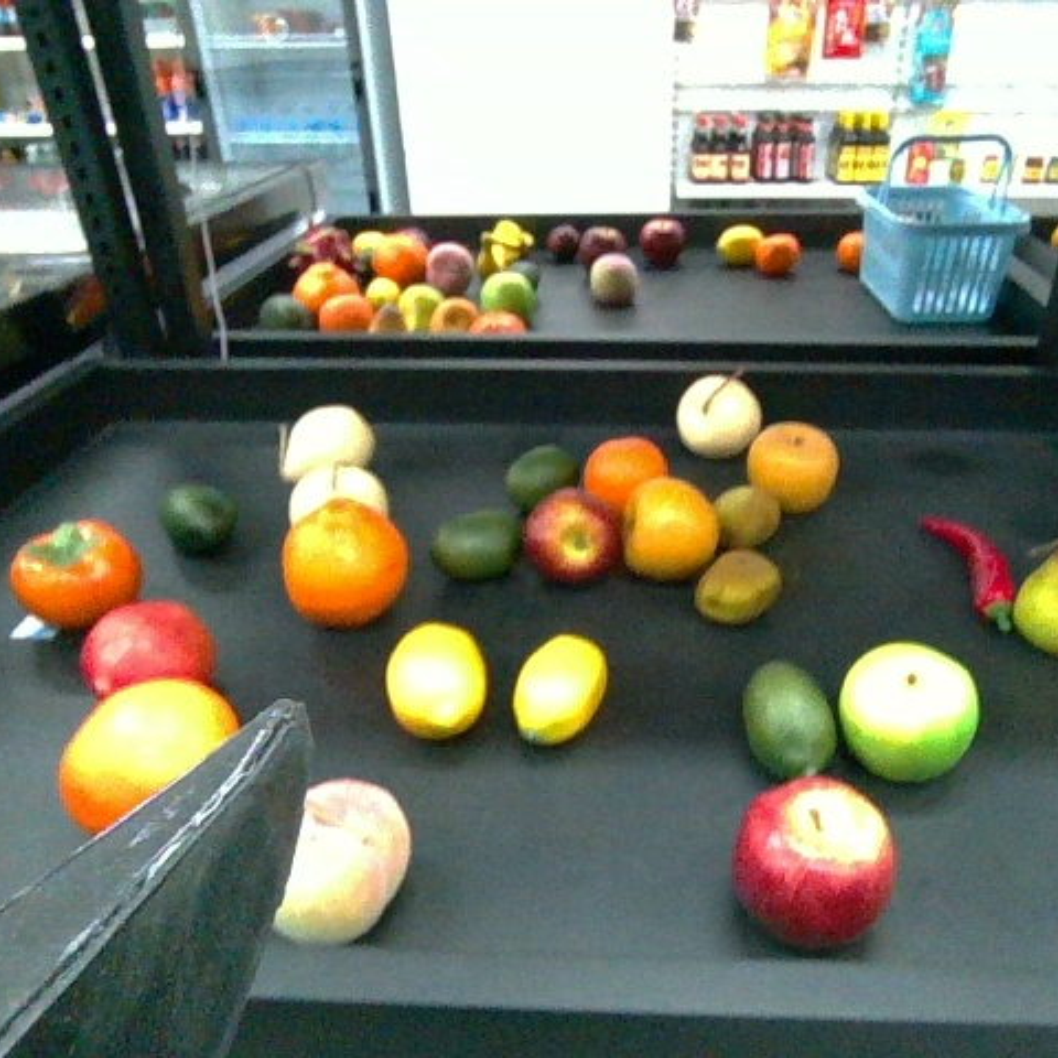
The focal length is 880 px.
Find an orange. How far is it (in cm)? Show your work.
Pixel: (347, 552)
Edges: (346, 499), (346, 627)
Apparent span = 627 − 499 = 128 px
Physical span ≈ 10.1 cm
Depth = focal length × physical span / apparent span = 880 × 10.1 / 128 = 69.4 cm
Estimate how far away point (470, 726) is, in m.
0.604
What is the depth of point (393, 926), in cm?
47.3
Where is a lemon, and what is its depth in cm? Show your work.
Pixel: (435, 677)
Edges: (436, 622), (436, 739)
Apparent span = 739 − 622 = 117 px
Physical span ≈ 8.1 cm
Depth = focal length × physical span / apparent span = 880 × 8.1 / 117 = 60.9 cm
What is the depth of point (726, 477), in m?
0.938
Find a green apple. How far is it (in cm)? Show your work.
Pixel: (909, 699)
Edges: (909, 642), (909, 781)
Apparent span = 781 − 642 = 139 px
Physical span ≈ 9.1 cm
Depth = focal length × physical span / apparent span = 880 × 9.1 / 139 = 57.6 cm
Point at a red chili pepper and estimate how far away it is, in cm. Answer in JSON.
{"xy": [992, 585], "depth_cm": 71.8}
